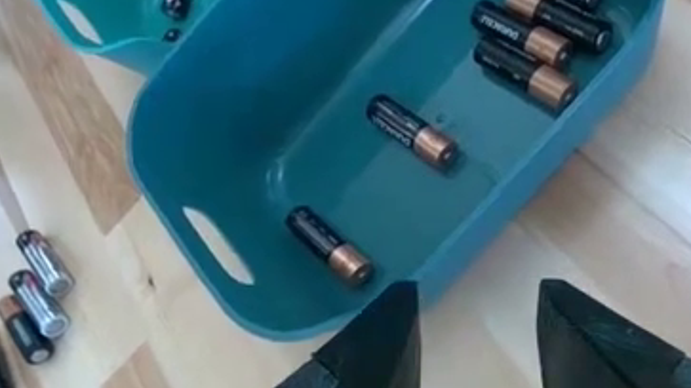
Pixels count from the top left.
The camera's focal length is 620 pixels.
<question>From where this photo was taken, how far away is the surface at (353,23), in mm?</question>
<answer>299 mm</answer>
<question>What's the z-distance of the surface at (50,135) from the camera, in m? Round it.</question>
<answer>0.44 m</answer>
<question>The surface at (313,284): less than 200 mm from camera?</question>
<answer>No</answer>
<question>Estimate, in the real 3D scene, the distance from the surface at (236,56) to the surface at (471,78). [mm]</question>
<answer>104 mm</answer>
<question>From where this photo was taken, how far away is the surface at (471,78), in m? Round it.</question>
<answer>0.28 m</answer>
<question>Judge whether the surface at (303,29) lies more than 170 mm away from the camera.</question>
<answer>Yes</answer>
